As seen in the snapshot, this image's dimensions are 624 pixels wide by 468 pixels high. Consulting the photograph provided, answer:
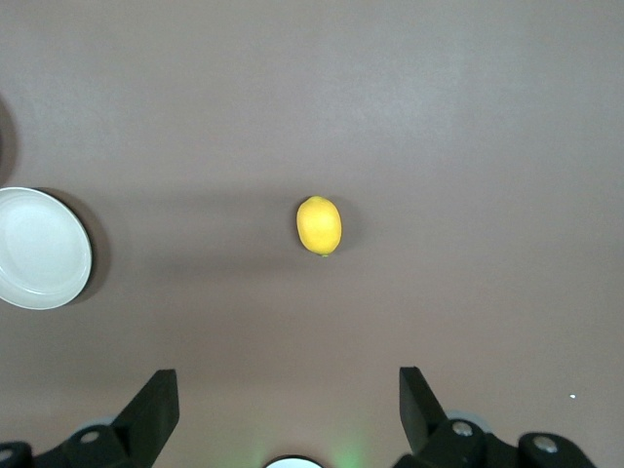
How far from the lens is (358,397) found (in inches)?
25.78

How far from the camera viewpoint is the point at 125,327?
2.095 ft

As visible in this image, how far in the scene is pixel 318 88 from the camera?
0.532m

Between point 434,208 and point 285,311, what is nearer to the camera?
point 434,208

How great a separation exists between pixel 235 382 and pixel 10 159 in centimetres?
50.5

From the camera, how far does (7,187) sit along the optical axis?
0.565 m

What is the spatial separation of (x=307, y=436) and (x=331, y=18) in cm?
68.2

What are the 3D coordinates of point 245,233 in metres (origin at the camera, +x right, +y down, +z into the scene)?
(-0.108, -0.003, 0.589)

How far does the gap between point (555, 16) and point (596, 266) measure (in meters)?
0.369

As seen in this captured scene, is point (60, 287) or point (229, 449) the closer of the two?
point (60, 287)

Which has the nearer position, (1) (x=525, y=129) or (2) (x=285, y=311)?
(1) (x=525, y=129)

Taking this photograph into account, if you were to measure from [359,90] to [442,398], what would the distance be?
525mm

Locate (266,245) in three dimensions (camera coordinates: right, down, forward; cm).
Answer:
(-7.5, 1.5, 59.3)

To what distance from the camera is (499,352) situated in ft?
2.044

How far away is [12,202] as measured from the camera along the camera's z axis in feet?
1.905

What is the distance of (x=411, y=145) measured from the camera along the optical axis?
0.546m

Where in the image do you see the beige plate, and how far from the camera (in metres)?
(38,248), 0.599 metres

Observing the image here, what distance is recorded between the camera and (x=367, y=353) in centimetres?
63.3
